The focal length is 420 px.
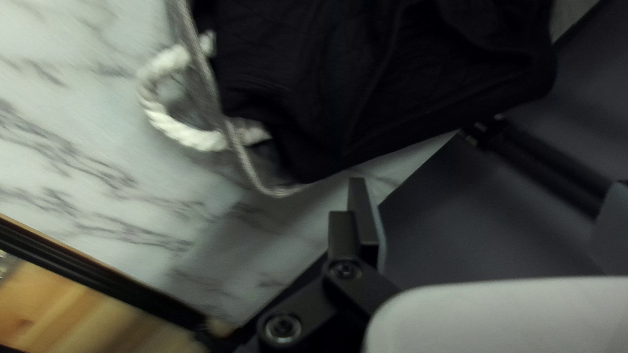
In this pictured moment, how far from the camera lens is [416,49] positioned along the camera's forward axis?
325 millimetres

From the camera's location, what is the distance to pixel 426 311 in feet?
0.243

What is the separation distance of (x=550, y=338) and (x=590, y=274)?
406mm

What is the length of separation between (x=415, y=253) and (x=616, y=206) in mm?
404

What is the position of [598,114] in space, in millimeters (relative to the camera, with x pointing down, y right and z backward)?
(-71, 321, -479)

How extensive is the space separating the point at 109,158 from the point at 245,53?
0.703ft

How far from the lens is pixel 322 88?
0.302m

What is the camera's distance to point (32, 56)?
1.167 ft

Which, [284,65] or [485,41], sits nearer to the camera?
[284,65]

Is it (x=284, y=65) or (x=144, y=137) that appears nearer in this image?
(x=284, y=65)

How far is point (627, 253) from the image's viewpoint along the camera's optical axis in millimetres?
135

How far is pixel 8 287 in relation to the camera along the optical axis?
0.453 m

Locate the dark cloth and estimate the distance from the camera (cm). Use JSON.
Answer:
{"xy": [384, 72], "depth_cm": 32.4}

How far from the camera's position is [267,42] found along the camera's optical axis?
0.288 metres

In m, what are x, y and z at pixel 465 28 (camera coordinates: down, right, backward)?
(-0.111, 0.114, -0.319)

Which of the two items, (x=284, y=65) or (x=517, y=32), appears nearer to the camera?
(x=284, y=65)

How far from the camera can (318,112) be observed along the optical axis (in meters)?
0.308

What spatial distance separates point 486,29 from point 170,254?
404mm
